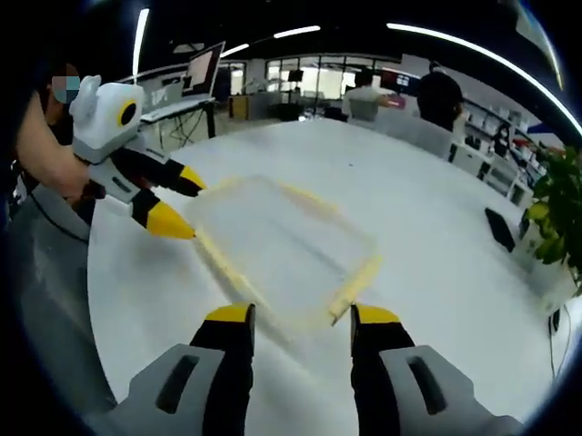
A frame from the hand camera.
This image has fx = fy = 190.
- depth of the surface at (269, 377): 118 mm.
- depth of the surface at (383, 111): 849 mm.
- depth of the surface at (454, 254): 232 mm.
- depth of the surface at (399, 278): 202 mm.
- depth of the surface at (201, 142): 584 mm.
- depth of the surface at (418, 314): 163 mm.
